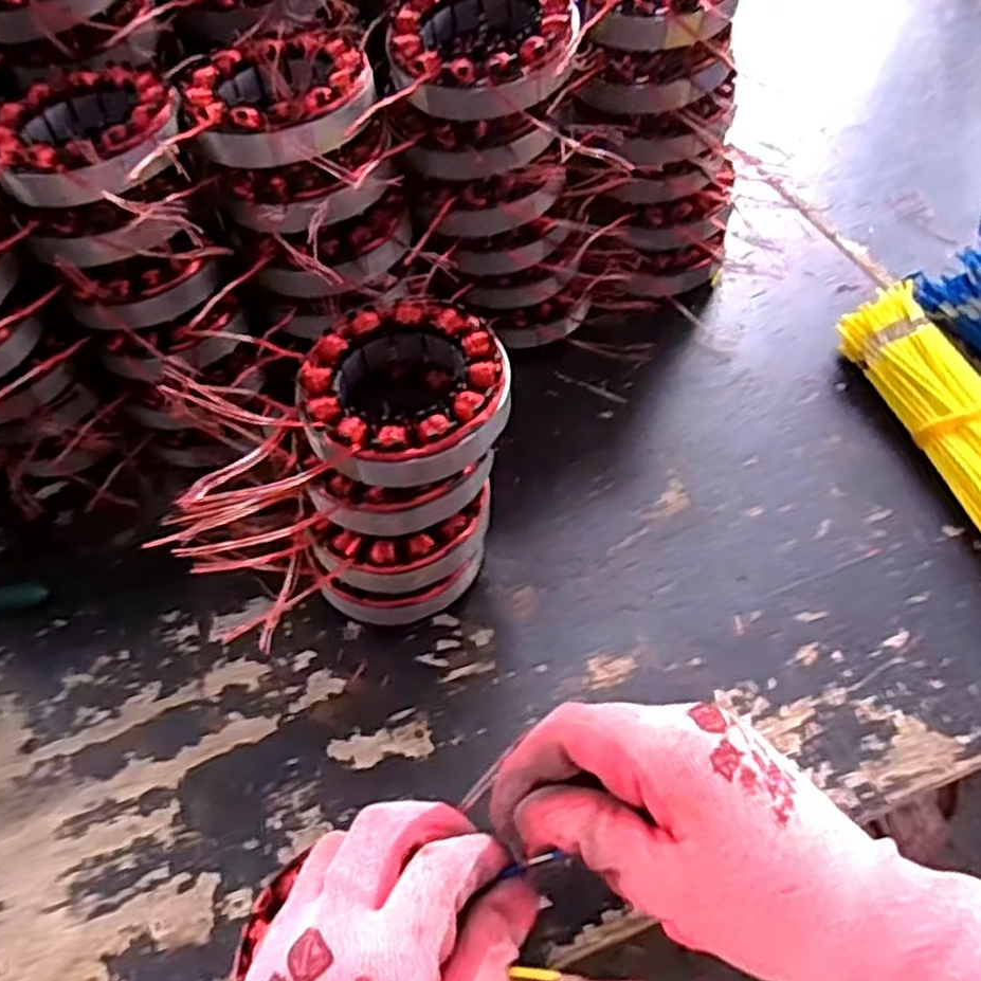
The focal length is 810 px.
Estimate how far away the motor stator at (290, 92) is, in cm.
37.1
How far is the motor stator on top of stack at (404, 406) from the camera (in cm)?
33.6
